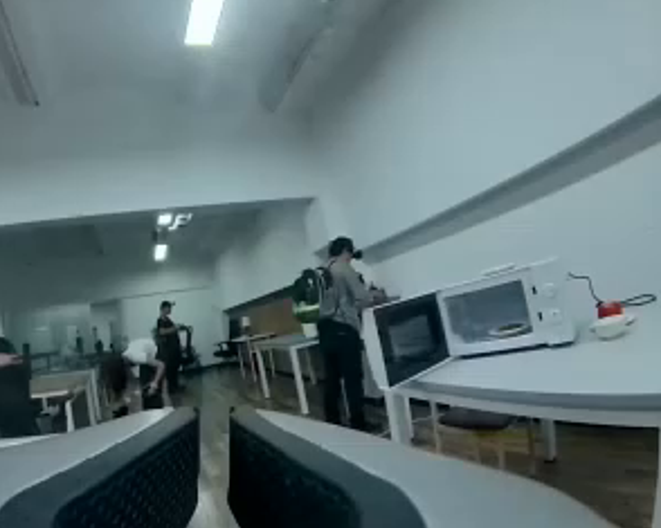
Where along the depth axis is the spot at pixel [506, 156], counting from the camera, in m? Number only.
2.00
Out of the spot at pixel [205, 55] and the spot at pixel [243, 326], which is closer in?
spot at pixel [205, 55]
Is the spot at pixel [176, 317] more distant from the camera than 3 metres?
Yes.
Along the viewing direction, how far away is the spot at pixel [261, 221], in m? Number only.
4.61
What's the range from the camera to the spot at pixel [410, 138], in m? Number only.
2.57
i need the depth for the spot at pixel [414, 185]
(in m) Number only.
2.65
